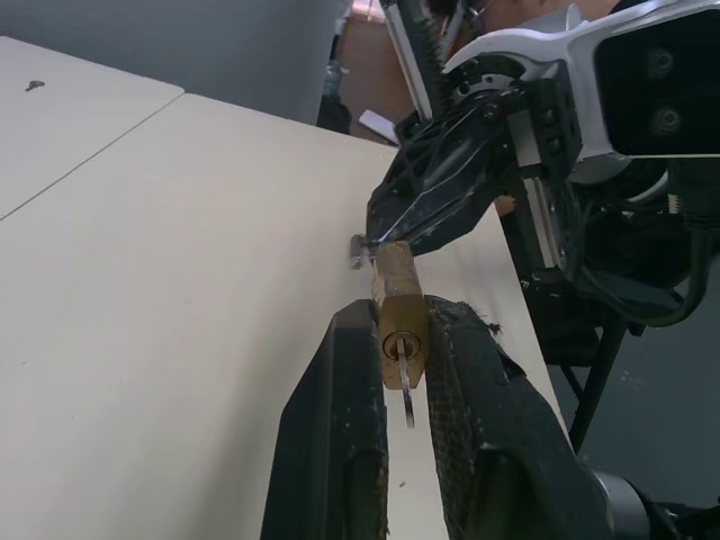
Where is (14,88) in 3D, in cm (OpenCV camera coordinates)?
(-33.9, -18.0, 42.9)

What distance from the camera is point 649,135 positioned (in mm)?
135

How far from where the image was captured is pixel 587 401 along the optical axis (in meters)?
0.89

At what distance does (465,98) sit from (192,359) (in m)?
0.19

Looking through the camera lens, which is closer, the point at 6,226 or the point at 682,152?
the point at 682,152

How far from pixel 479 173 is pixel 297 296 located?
181 mm

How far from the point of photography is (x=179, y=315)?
0.26m

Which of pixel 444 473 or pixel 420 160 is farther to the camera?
pixel 420 160

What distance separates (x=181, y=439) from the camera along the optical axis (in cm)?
20.5

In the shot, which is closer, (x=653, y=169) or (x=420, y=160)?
(x=420, y=160)

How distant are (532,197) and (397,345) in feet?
0.27

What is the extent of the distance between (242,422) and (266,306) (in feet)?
0.27

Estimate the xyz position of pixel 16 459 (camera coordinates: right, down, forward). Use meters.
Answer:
(-0.142, 0.078, 0.181)

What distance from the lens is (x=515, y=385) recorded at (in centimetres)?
6.7

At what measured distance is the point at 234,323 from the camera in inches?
10.45

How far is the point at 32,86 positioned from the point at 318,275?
376 mm

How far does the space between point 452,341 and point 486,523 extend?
2.8 cm

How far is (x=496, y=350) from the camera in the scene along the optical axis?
7.3cm

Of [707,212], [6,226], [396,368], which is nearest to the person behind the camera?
[396,368]

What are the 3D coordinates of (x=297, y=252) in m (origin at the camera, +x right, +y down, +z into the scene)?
(-0.047, -0.014, 0.332)

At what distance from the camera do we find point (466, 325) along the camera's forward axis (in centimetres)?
7.9

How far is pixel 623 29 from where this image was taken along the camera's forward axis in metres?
0.13

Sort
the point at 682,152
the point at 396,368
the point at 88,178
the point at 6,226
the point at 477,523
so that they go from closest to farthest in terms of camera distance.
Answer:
1. the point at 477,523
2. the point at 396,368
3. the point at 682,152
4. the point at 6,226
5. the point at 88,178
